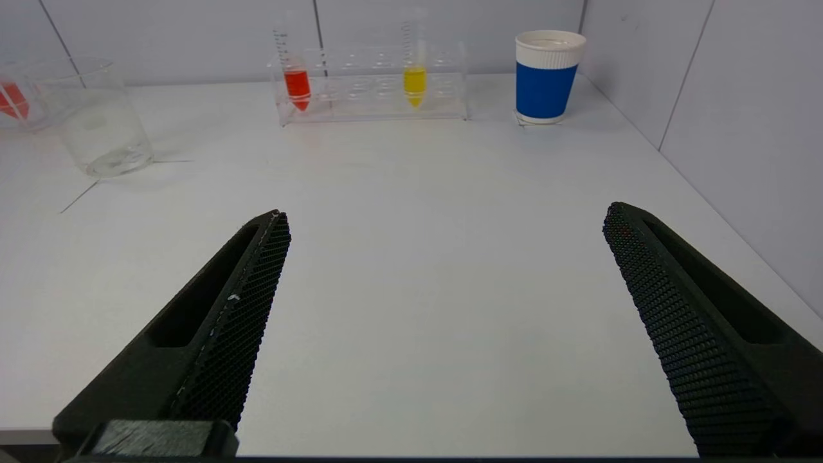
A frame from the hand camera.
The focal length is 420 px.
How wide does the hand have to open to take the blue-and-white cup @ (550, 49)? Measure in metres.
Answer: I'd put it at 0.063 m.
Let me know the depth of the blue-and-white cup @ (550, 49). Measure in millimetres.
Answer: Estimated at 445 mm.
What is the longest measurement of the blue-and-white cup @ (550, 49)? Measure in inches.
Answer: It comes to about 4.2 in.
